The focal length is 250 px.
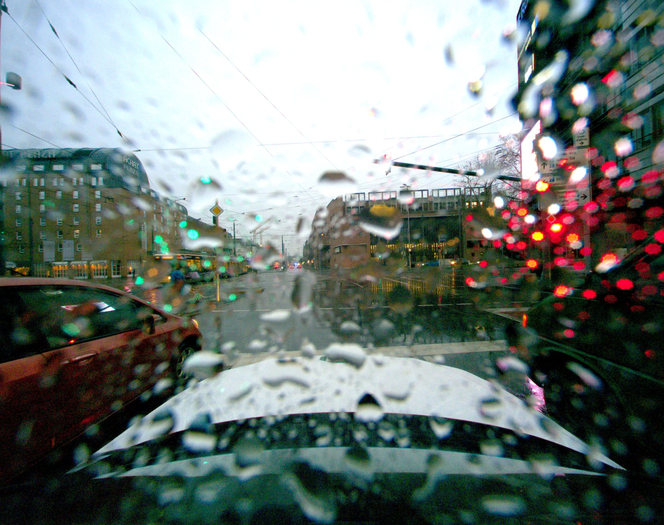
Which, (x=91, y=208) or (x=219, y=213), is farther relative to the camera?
(x=91, y=208)

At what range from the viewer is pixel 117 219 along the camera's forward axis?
174ft

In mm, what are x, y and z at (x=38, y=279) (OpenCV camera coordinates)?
(-2228, 133, 1857)

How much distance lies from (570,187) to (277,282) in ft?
172

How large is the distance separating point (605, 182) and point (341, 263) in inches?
2330

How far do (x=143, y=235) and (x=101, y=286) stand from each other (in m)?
71.7

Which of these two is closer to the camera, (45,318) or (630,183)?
(45,318)

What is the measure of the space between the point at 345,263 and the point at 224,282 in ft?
186

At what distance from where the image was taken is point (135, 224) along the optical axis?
5756 centimetres

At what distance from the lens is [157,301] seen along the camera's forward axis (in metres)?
2.76

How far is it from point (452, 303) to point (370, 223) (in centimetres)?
6030

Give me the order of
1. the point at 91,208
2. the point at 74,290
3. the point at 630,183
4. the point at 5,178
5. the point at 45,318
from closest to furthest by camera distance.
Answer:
the point at 45,318 → the point at 74,290 → the point at 5,178 → the point at 630,183 → the point at 91,208

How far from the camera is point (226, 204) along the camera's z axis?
36.1 ft

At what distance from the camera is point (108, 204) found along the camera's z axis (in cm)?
5307

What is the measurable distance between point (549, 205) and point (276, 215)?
13400mm

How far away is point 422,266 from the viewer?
47456mm

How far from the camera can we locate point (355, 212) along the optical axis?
67.8 meters

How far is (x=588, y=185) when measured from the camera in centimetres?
1196

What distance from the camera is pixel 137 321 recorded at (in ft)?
8.75

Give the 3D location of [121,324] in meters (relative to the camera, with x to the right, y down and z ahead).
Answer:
(-2.22, 0.64, 2.56)

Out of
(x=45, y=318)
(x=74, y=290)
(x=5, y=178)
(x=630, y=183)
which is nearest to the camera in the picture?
(x=45, y=318)

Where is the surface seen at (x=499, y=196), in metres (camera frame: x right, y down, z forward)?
(8.87, -3.49, 13.56)

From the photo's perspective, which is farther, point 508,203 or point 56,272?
point 508,203
